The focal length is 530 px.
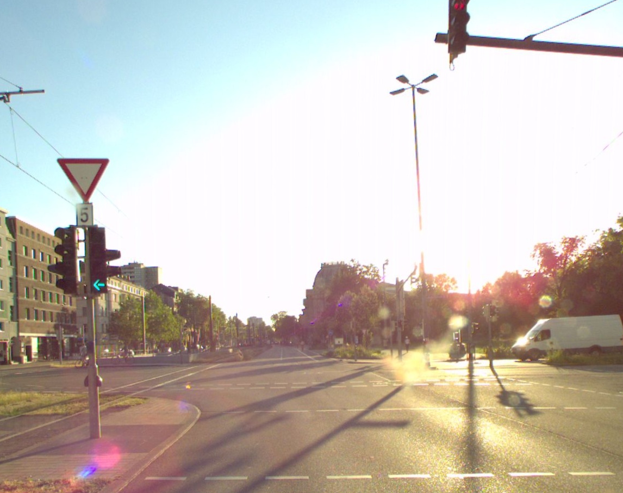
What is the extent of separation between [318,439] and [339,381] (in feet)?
39.4

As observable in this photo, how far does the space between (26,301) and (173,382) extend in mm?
64221

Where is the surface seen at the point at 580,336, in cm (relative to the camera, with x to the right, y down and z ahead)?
(1734, 586, 3483)

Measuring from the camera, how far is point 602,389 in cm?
1610

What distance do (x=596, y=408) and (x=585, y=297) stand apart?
68.6 m

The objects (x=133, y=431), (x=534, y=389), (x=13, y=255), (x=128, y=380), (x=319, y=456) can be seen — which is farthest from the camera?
(x=13, y=255)

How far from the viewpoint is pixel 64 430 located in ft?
28.3

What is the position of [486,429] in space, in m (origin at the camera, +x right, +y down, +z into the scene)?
(2.96, 3.06, 8.76)

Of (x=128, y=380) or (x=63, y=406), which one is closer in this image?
(x=63, y=406)

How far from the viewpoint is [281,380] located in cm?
2099

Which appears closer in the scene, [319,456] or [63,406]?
[319,456]

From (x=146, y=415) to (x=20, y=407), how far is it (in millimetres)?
4724

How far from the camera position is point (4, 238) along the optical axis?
71111 millimetres

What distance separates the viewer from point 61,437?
327 inches

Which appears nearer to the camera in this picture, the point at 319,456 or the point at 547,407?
the point at 319,456

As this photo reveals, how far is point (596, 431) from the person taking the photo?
852cm

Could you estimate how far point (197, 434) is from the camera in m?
8.43

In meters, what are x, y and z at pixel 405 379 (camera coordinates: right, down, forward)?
(3.59, 5.06, 19.96)

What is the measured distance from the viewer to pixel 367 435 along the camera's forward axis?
27.1ft

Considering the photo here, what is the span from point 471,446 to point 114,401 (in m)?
10.5

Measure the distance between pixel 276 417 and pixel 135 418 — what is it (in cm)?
302

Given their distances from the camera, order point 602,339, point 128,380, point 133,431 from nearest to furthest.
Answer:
1. point 133,431
2. point 128,380
3. point 602,339

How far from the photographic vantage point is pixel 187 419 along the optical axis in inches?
401
